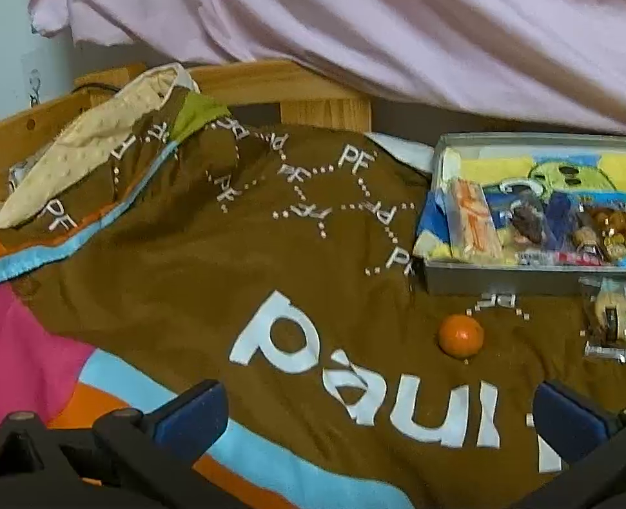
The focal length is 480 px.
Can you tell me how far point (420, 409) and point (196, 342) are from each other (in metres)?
0.141

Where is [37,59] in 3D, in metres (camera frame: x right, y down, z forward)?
(-0.501, -0.341, 0.695)

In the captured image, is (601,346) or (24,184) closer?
(601,346)

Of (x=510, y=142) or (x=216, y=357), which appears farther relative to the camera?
(x=510, y=142)

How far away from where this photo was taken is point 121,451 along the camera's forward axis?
0.261 ft

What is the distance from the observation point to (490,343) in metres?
0.341

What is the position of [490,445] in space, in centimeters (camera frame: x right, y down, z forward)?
(9.8, 10.8, 24.1)

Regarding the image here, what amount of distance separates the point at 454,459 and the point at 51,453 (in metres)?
0.217

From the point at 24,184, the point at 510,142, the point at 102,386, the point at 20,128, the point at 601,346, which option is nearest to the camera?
the point at 102,386

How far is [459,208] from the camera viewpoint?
0.434 m

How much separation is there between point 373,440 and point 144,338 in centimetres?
15.1

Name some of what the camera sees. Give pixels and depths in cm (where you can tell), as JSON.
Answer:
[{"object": "grey tray", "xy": [597, 280], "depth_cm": 34.2}, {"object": "clear-wrapped bun", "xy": [617, 320]}]

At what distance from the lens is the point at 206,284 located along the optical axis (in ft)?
1.080

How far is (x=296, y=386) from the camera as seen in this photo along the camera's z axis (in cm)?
27.0

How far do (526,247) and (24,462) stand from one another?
16.20 inches

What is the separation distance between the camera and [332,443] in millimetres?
242

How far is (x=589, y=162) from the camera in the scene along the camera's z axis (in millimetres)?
513

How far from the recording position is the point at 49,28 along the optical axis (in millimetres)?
549
